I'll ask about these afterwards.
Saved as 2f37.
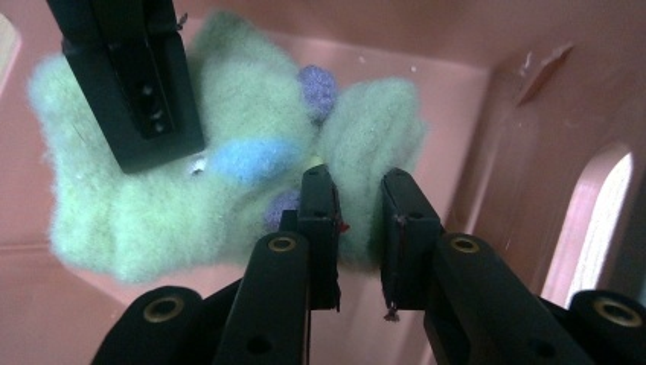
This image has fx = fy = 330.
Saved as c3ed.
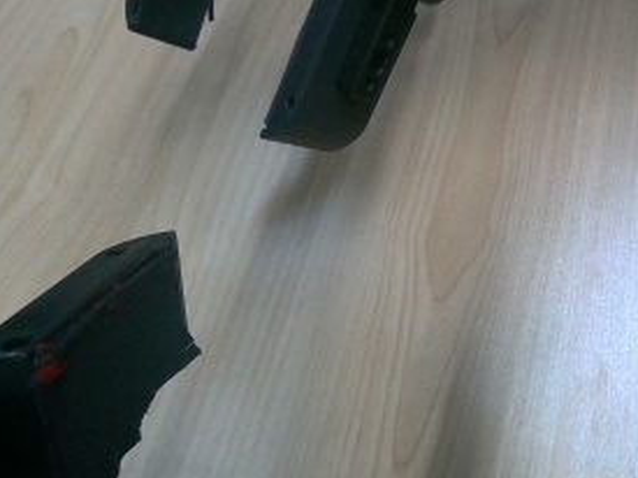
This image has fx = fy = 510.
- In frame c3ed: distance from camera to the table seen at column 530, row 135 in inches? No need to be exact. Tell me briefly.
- Around 8 inches.
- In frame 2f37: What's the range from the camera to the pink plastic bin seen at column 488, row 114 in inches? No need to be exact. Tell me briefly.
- Somewhere near 6 inches.
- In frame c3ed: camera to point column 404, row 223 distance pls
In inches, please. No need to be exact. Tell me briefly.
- Roughly 8 inches.
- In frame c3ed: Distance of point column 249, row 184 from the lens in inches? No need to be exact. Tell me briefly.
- Estimated at 9 inches.
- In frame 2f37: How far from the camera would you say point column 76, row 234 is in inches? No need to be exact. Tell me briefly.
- I'd estimate 3 inches.
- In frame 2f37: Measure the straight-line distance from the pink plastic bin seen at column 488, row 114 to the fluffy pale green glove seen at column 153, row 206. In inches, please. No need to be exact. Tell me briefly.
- Close to 5 inches.
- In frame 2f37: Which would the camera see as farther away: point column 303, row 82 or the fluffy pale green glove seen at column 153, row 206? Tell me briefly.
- Farther: point column 303, row 82
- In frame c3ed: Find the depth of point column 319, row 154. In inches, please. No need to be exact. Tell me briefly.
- Close to 9 inches.
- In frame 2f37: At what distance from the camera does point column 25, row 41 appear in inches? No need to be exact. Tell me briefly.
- The depth is 7 inches.
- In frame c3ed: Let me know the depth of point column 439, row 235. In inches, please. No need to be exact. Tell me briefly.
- Roughly 8 inches.
